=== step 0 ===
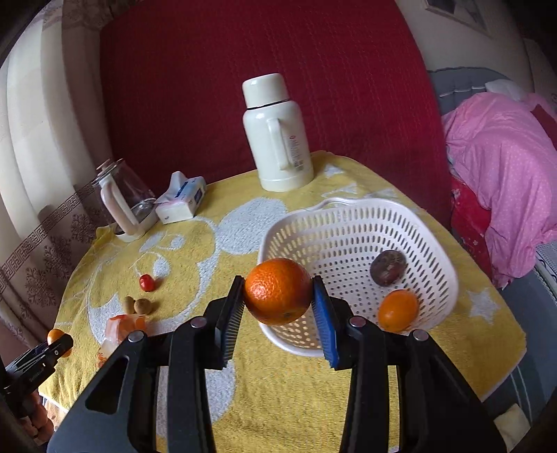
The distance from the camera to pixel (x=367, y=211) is 235 mm.
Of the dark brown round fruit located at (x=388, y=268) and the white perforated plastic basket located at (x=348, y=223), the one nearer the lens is the dark brown round fruit.
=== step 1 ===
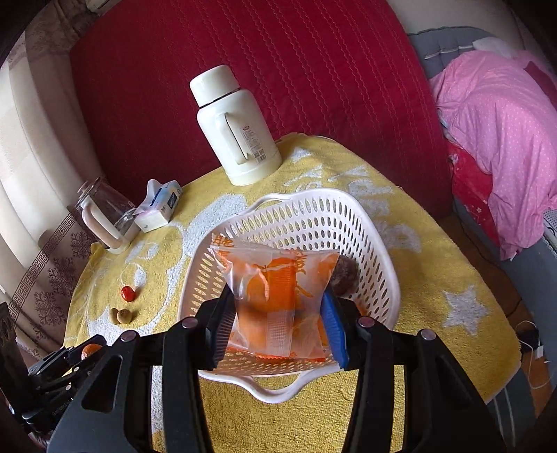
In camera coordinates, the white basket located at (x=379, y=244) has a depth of 135 mm.
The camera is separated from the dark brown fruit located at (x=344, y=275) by 179 mm.
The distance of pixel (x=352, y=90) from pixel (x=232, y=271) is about 945 mm.
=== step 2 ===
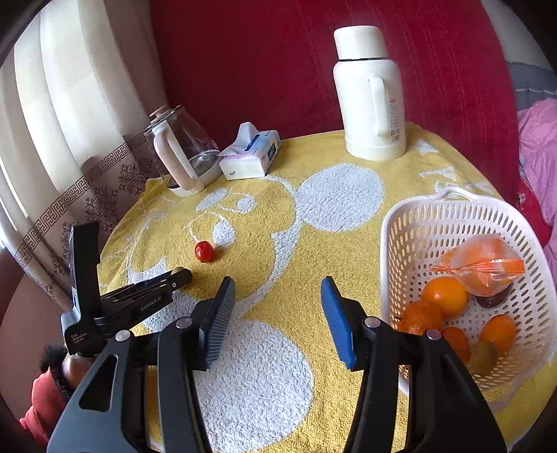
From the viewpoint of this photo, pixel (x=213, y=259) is 286 mm away.
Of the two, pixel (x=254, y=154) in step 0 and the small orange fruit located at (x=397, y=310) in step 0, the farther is pixel (x=254, y=154) in step 0.
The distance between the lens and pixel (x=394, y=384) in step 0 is 128 mm.
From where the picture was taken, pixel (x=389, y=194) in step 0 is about 357 mm away.
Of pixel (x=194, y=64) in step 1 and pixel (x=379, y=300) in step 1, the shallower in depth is pixel (x=379, y=300) in step 1.
